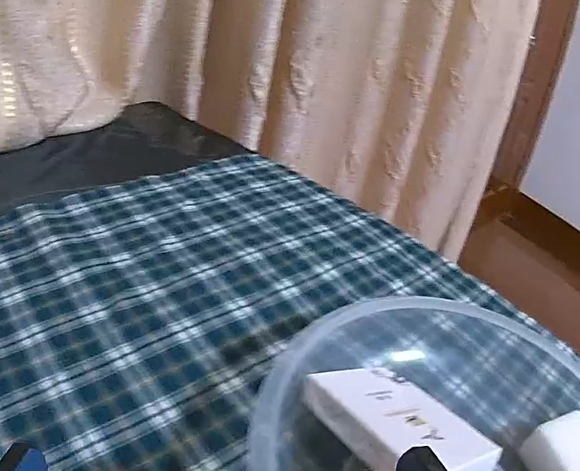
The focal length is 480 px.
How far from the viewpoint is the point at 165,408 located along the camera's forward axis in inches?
8.39

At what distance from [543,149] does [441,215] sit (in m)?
1.396

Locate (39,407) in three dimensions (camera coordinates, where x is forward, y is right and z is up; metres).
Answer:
(0.194, -0.116, -0.079)

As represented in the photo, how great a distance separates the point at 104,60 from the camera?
1.558 feet

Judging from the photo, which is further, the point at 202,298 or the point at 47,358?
the point at 202,298

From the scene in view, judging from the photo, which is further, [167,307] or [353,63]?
[353,63]

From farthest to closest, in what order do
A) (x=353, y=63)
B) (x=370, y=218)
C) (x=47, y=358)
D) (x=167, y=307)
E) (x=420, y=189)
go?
(x=420, y=189)
(x=353, y=63)
(x=370, y=218)
(x=167, y=307)
(x=47, y=358)

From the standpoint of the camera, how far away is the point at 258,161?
47.8cm

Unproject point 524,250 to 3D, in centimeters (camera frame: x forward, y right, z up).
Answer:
(223.3, 117.9, -3.2)

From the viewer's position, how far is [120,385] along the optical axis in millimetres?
218

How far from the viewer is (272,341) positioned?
268 millimetres

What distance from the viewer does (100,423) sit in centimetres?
19.6

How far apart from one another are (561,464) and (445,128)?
3.371 ft

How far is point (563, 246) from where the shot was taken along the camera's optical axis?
2314mm

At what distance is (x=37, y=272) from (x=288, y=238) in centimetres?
18.0

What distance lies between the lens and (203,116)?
0.623 metres

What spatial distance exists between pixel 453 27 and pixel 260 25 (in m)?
0.652
